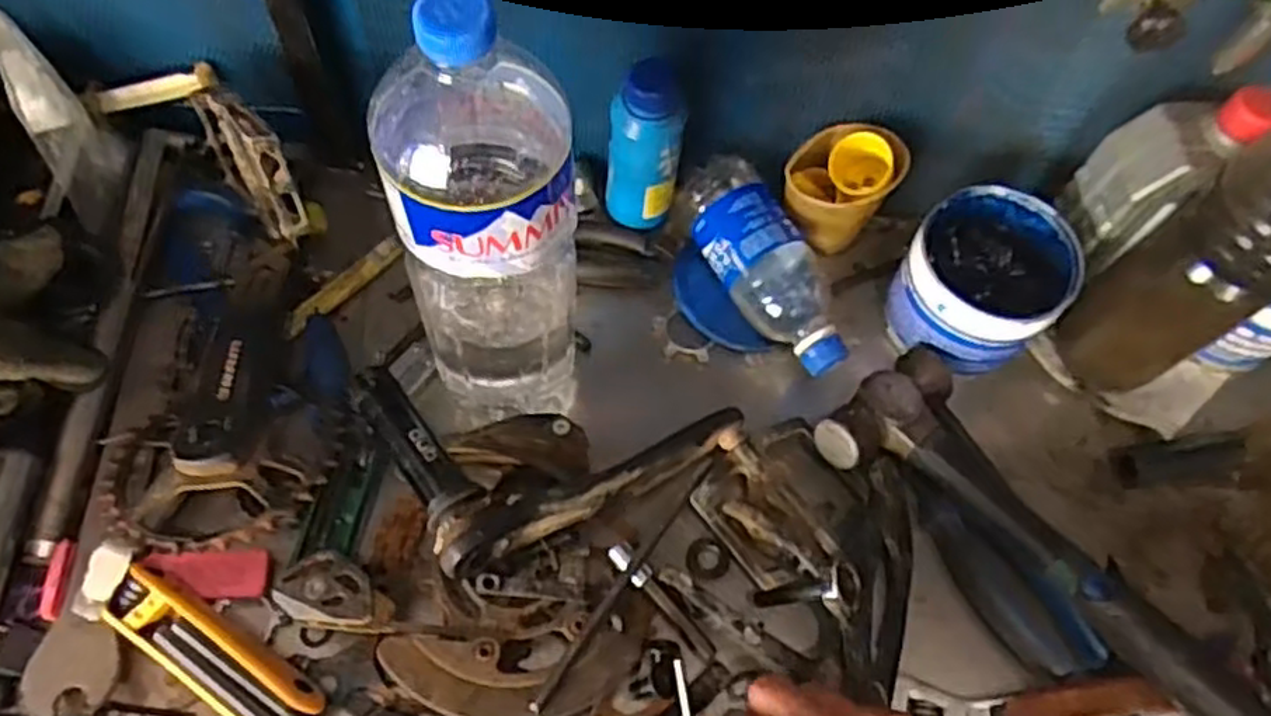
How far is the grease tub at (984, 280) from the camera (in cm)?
59.2
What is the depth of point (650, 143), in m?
0.57
